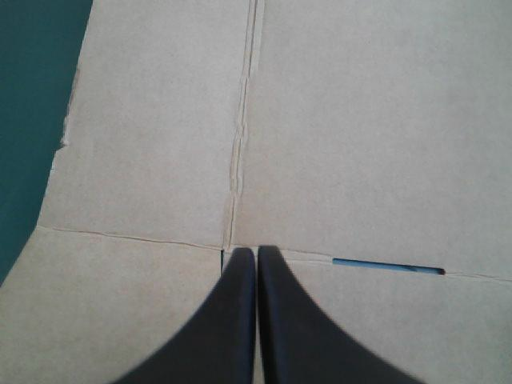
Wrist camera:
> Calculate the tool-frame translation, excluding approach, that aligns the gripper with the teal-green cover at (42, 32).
The gripper should go 5.7 inches to the left and 2.6 inches up.
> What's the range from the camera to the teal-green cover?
Looks like 10.7 inches.
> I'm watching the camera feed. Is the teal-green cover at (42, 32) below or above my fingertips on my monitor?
In the picture, the teal-green cover at (42, 32) is above the fingertips.
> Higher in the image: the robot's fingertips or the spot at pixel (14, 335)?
In the image, the robot's fingertips appear higher than the spot at pixel (14, 335).
